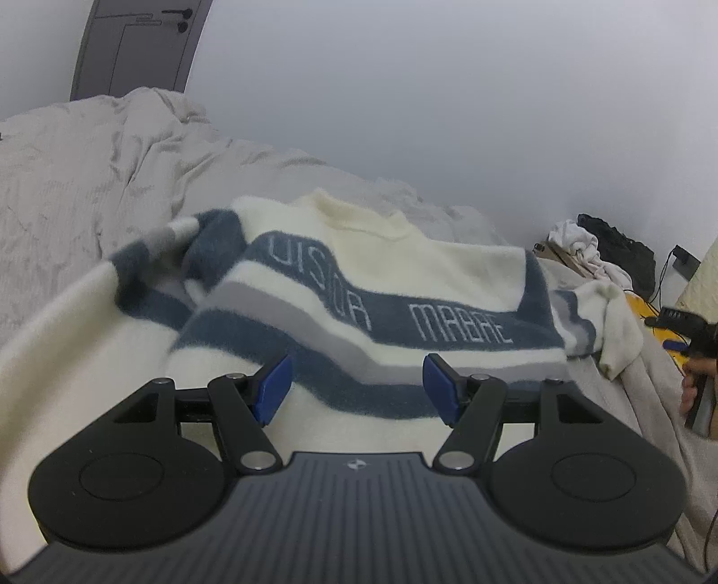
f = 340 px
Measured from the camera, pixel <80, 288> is 0.158m away.
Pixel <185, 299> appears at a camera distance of 0.236m.
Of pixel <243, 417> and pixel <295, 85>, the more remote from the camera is pixel <295, 85>.
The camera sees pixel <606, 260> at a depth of 0.961m.
